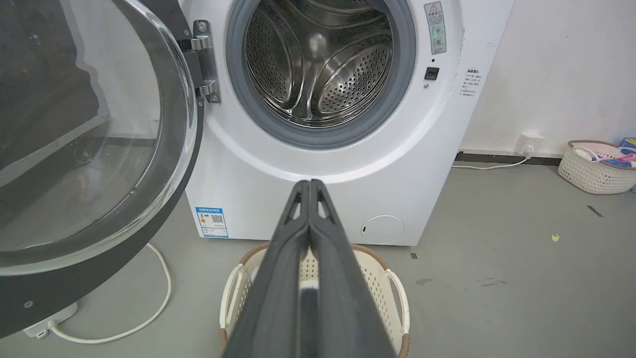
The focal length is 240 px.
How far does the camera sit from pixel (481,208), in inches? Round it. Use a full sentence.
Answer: From the lens, pixel (481,208) is about 34 in away.
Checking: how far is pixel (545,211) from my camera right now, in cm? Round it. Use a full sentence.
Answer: In camera coordinates, pixel (545,211) has a depth of 84 cm.
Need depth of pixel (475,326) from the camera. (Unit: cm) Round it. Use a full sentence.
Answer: The camera sees pixel (475,326) at a depth of 52 cm.
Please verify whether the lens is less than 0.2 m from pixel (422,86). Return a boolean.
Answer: False
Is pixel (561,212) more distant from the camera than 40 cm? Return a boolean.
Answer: True
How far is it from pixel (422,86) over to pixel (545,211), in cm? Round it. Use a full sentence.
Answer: A straight line from pixel (422,86) to pixel (545,211) would be 81 cm long.
